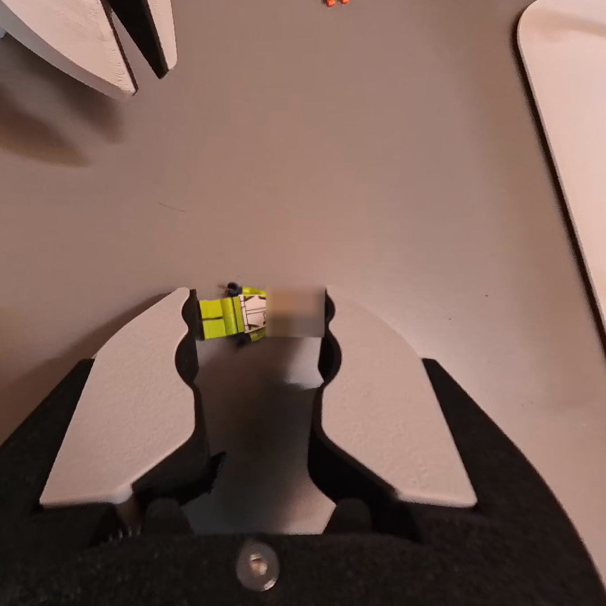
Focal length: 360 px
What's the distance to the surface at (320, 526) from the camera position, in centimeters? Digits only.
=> 14.1
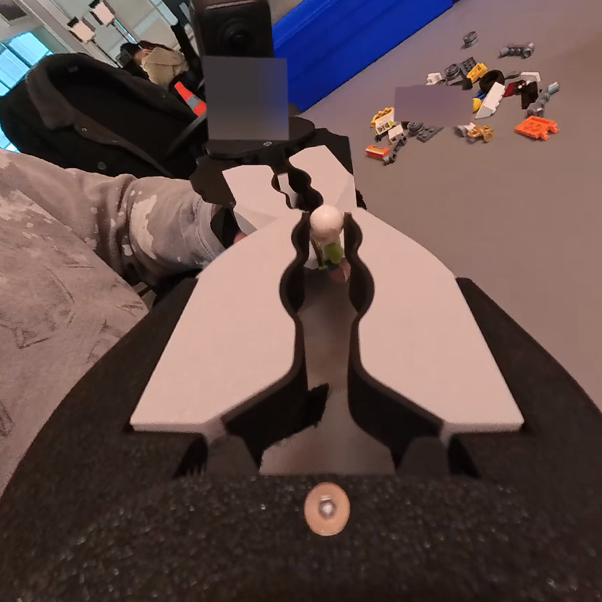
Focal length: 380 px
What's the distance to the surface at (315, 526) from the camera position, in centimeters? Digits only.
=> 5.5
